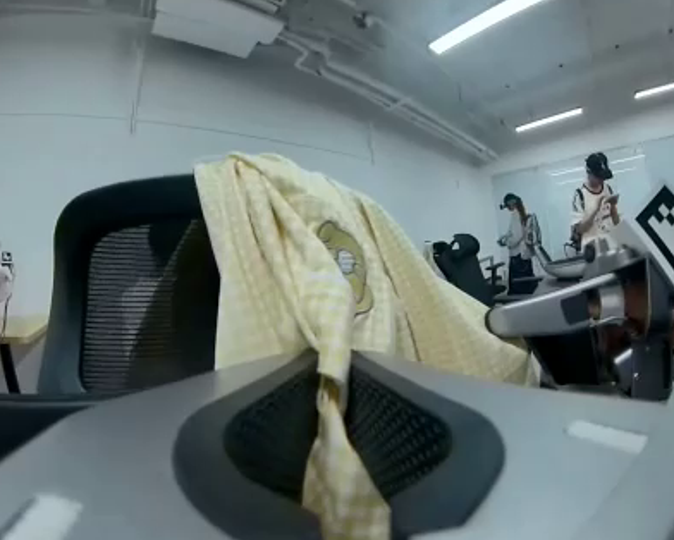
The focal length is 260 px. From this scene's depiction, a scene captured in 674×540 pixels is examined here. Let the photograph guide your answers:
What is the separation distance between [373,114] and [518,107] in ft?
11.901

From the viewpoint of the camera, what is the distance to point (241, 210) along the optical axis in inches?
5.05

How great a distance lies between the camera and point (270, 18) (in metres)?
1.373

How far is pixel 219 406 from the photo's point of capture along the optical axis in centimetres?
6.9

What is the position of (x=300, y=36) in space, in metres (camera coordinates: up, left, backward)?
(1.998, 0.314, -1.664)

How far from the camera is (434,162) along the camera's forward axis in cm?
407.0

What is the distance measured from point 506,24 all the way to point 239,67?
11.291 ft

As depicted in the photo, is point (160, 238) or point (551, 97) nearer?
point (160, 238)

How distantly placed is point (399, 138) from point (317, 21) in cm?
205.4

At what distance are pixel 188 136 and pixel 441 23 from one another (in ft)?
10.007

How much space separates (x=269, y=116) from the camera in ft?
7.097

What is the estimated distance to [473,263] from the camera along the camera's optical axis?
5.914 feet

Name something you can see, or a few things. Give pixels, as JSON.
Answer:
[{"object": "clothing", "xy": [296, 284]}]

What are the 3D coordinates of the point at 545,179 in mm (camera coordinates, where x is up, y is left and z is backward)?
(1664, -4318, -4270)

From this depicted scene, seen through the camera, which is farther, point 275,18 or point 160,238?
point 275,18

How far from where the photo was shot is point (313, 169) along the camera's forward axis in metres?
2.523

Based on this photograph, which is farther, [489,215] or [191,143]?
[489,215]

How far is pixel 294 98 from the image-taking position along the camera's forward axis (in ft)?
7.634
